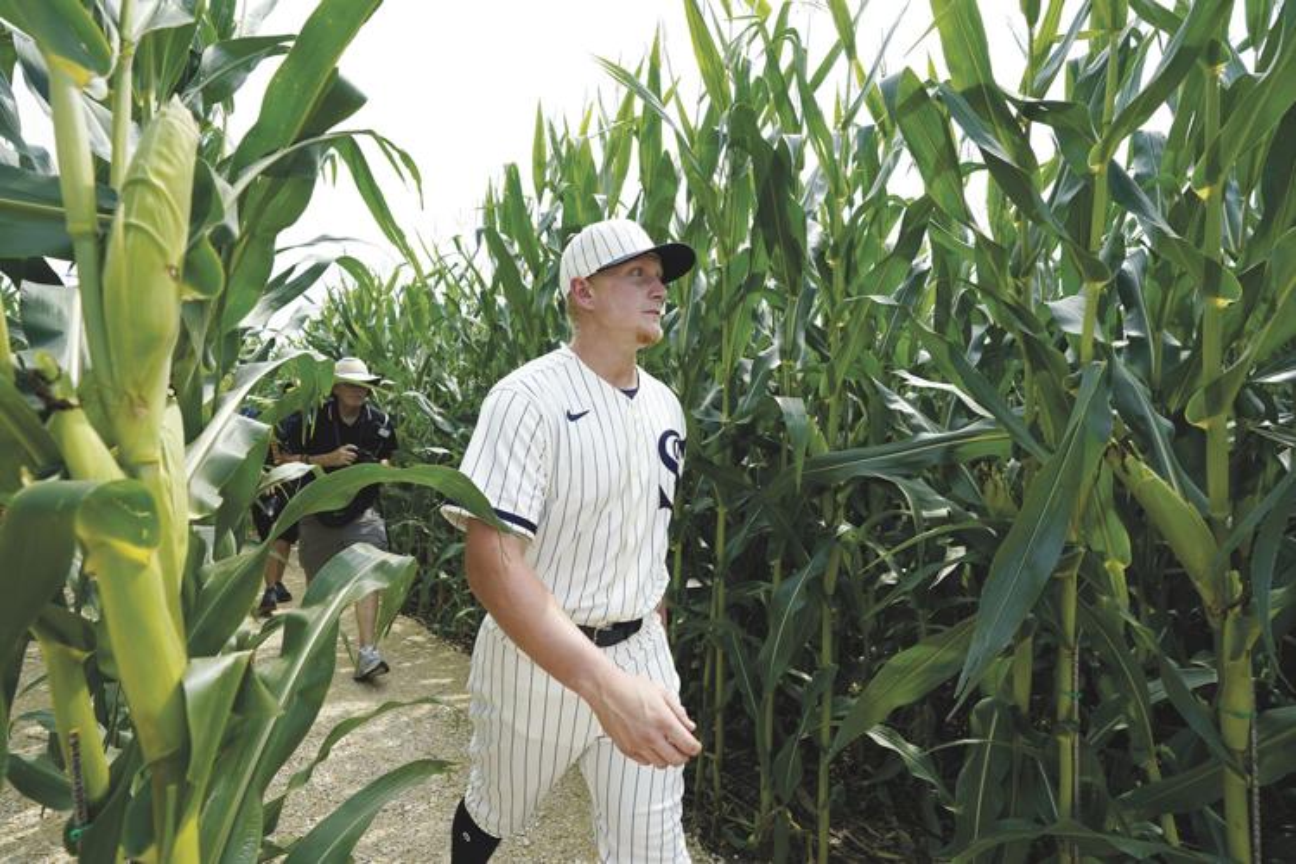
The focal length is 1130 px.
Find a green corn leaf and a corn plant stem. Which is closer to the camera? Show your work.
Green corn leaf: pixel (1041, 527), depth ≈ 175.9 cm
Corn plant stem: pixel (1070, 574), depth ≈ 205.2 cm
Comparison: 175.9 < 205.2
Closer to the camera: green corn leaf
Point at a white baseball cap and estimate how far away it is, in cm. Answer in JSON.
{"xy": [617, 251], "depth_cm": 250.5}
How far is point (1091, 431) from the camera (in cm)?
175.4
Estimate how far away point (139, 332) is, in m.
1.217
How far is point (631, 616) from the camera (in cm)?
249.1
